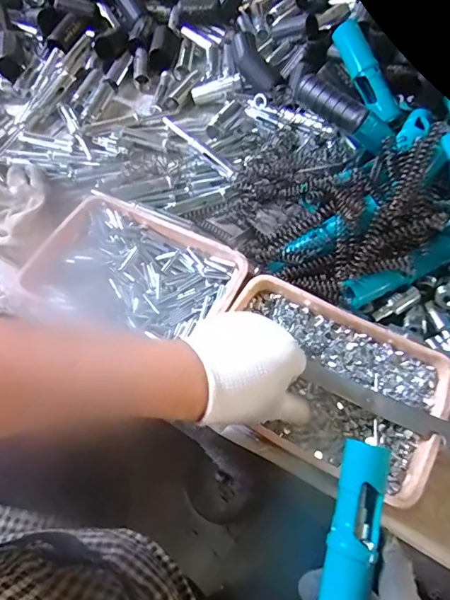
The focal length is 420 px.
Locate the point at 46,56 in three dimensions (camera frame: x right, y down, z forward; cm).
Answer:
(-26.0, -35.5, 61.1)

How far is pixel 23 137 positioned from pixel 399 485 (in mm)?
576

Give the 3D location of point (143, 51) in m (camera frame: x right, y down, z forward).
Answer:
(-0.120, -0.369, 0.622)

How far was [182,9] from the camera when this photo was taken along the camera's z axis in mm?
632

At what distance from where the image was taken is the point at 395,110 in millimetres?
481

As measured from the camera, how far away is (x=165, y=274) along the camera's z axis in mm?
438

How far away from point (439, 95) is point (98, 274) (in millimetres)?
439

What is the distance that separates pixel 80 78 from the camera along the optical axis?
592 mm

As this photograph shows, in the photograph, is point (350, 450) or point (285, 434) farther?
point (285, 434)

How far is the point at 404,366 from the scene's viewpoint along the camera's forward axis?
0.380 meters

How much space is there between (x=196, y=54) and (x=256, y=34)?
0.344 feet

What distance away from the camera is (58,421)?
0.974 feet

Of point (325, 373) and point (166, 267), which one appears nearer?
point (325, 373)

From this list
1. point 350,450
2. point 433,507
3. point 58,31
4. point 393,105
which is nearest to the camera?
point 350,450

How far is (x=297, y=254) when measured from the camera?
0.421 m

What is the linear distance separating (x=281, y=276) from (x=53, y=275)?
0.753 feet

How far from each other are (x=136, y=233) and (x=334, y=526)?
32.7 cm

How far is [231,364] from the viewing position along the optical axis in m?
0.297

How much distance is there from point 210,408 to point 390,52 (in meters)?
0.464

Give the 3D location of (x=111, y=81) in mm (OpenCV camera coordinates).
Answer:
(-162, -312, 600)

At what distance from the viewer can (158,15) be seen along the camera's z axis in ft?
2.219

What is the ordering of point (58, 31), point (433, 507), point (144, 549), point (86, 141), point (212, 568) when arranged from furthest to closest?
point (212, 568) → point (58, 31) → point (86, 141) → point (144, 549) → point (433, 507)
